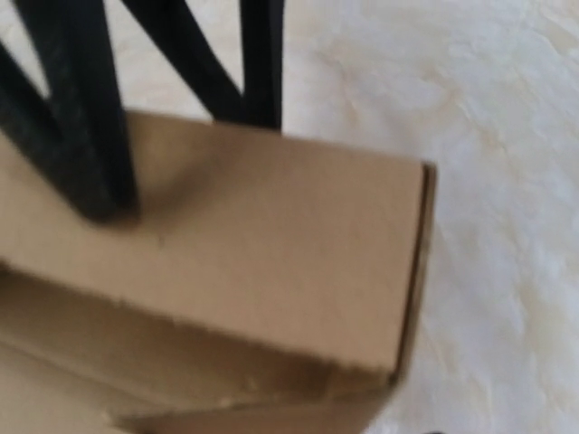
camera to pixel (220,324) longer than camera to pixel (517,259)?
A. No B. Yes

A

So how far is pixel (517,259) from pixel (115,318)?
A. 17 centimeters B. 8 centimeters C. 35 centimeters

A

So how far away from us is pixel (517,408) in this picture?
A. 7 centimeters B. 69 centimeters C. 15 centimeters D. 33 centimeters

C

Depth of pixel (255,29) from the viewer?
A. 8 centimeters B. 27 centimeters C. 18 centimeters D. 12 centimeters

D

